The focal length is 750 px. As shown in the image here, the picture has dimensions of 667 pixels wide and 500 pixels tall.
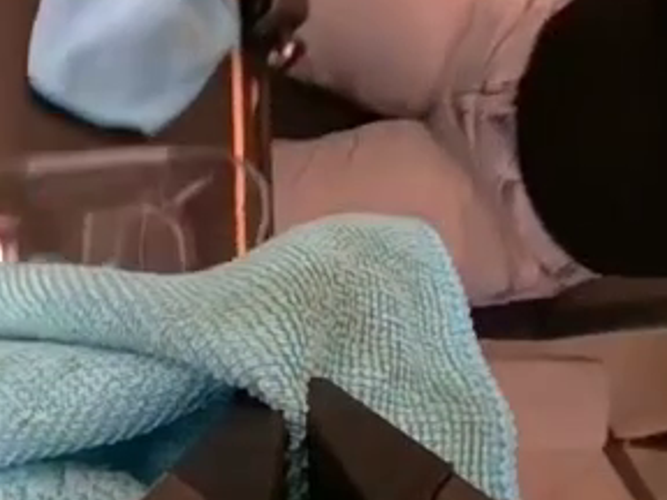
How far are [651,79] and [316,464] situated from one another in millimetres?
737

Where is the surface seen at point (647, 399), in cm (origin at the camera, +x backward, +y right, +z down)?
(-182.7, 70.8, 34.5)

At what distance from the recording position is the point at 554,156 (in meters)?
0.824

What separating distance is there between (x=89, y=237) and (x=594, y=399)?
1.997 ft

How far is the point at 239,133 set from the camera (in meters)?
0.509

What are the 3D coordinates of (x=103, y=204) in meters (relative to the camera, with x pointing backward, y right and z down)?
(-0.454, -0.144, -0.028)

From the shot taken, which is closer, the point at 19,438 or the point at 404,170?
the point at 19,438

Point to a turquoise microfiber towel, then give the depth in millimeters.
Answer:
[100, 376], 102 millimeters

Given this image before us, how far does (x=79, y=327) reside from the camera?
10.3 cm

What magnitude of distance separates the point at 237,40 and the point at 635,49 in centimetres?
43.5

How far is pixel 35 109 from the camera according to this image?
43.7cm

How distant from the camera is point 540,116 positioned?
0.832 metres

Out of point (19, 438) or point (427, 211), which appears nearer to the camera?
point (19, 438)

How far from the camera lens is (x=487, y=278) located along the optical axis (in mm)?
882

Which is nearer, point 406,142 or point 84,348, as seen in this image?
point 84,348

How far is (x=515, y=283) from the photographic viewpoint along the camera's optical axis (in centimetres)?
90.5

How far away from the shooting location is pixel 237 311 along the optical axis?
0.103m

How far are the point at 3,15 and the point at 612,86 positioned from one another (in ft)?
1.875
